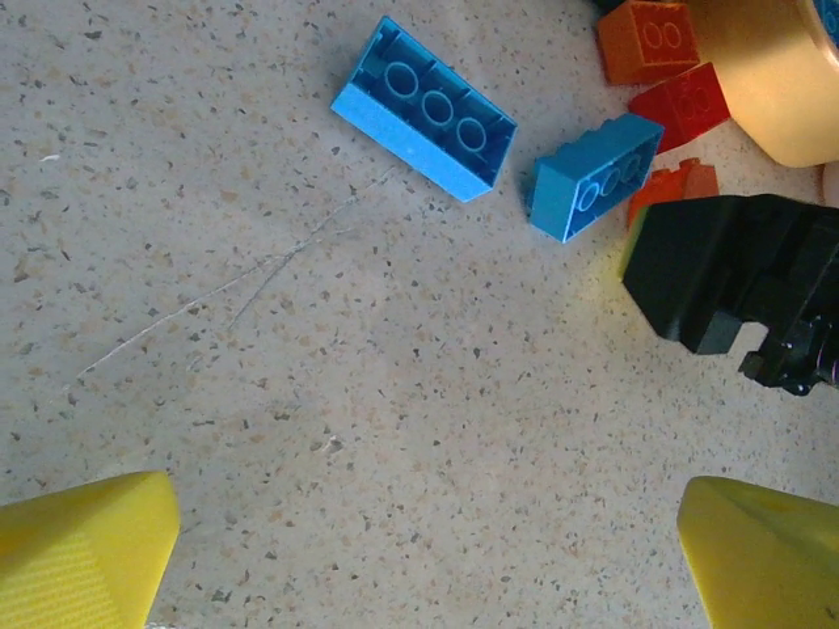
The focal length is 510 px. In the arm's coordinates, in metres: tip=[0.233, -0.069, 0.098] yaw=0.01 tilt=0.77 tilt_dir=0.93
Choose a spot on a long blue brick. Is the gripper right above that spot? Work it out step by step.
Long blue brick: pixel (424, 109)
Where the gripper would land: (292, 443)
Gap right in the image: about 0.036 m
Gap up in the image: about 0.116 m
Image right, in the arm's axes = (cos(yaw), sin(yaw)) = (cos(0.01), sin(0.01)) = (1.000, 0.010)
Image up, in the arm's axes = (-sin(yaw), cos(yaw)) = (-0.010, 1.000)
Move = gap right * image right + gap up * image up = 0.036 * (1.000, 0.010) + 0.116 * (-0.010, 1.000) = (0.035, 0.116) m
Target = tip + move = (0.233, -0.069) + (0.035, 0.116) = (0.268, 0.047) m
Length of the move = sqrt(0.035^2 + 0.116^2) = 0.121 m
Lined up (within 0.02 m)? 0.121 >= 0.02, so no
